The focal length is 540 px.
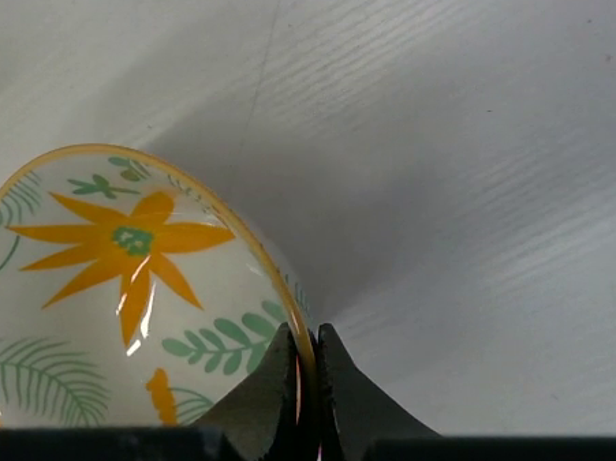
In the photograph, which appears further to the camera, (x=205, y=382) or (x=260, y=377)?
(x=205, y=382)

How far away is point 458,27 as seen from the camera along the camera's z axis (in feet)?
0.556

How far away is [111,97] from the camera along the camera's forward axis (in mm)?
197

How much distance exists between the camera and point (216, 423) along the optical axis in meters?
0.079

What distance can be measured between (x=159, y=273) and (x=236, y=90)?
2.70 inches

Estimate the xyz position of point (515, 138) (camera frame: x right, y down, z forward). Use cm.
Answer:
(6.7, -3.0, 17.4)

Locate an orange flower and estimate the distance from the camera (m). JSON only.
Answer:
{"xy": [127, 287], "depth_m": 0.187}

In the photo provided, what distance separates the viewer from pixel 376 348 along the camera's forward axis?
20.3 cm

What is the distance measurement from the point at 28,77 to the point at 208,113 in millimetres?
71

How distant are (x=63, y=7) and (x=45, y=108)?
36 millimetres

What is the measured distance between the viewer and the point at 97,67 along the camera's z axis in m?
0.195

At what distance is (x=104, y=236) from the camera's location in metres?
0.178

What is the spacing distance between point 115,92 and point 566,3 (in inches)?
5.96

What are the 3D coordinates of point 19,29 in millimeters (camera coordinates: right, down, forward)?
(-104, -72, 197)

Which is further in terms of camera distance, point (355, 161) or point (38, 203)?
point (355, 161)

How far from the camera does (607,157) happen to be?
0.560ft

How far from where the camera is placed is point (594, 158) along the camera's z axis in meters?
0.171

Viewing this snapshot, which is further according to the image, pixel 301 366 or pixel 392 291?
pixel 392 291
